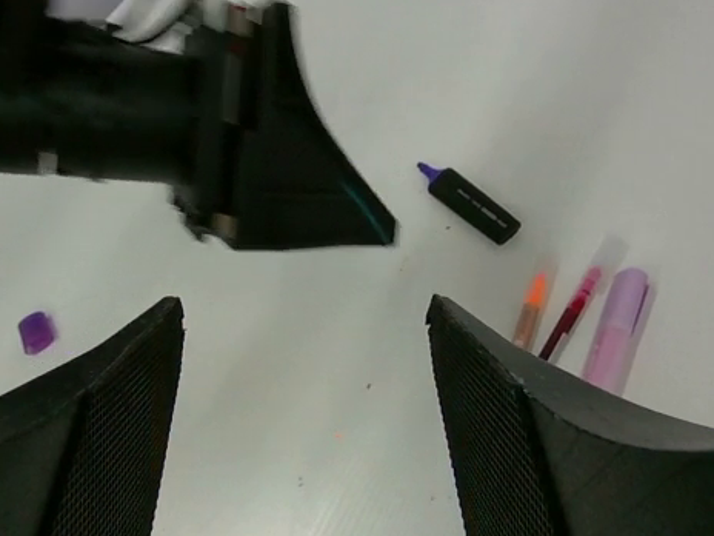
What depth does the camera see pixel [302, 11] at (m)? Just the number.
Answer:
0.645
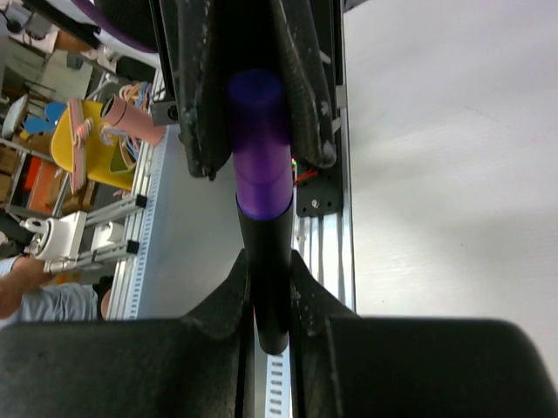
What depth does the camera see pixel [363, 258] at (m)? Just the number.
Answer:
0.419
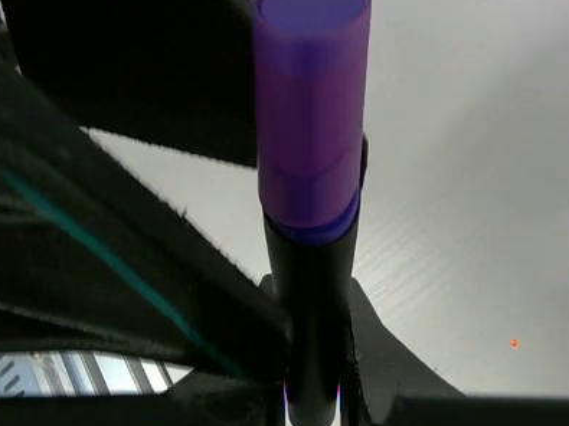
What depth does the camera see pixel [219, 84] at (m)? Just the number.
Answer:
0.109
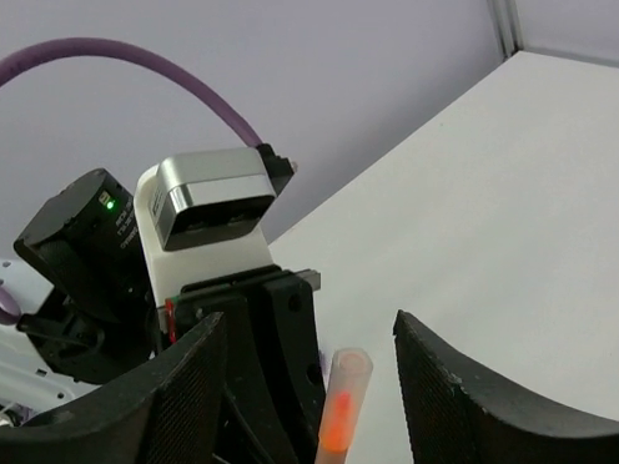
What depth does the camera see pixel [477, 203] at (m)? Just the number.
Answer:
0.619
